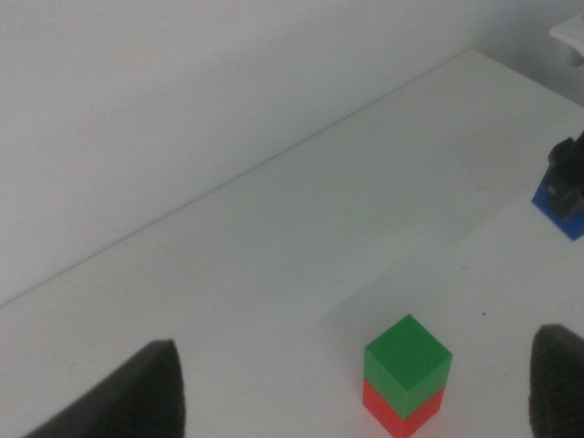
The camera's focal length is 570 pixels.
* **the green cube left or right of hand:** Right.
* **the green cube forward separation from the jaw tips along the tool axis:** 27 centimetres.
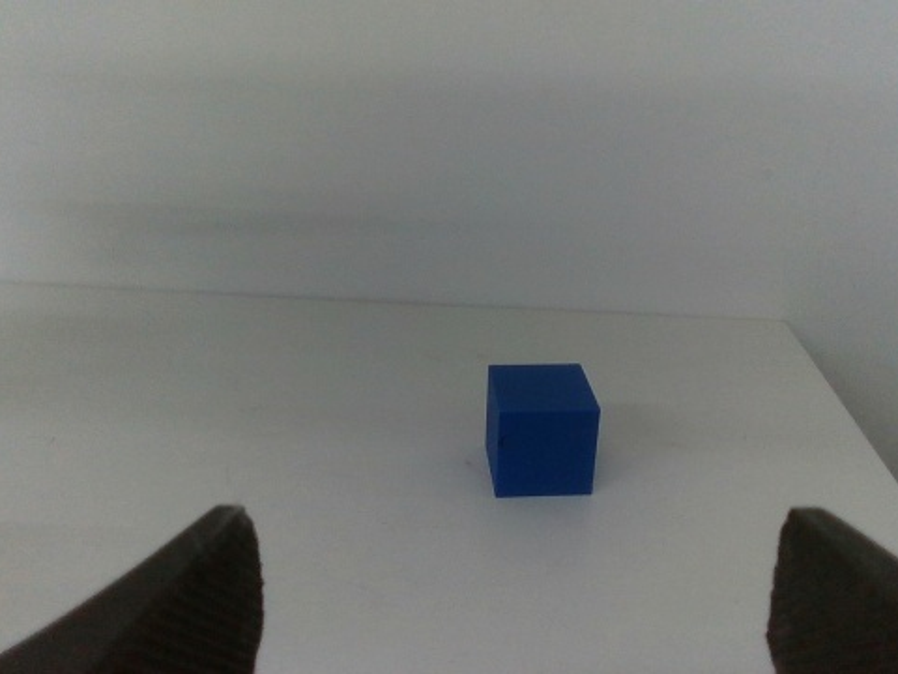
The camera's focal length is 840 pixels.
* **the blue cube left or right of hand:** Right.
* **the blue cube forward separation from the jaw tips along the tool axis:** 28 centimetres.
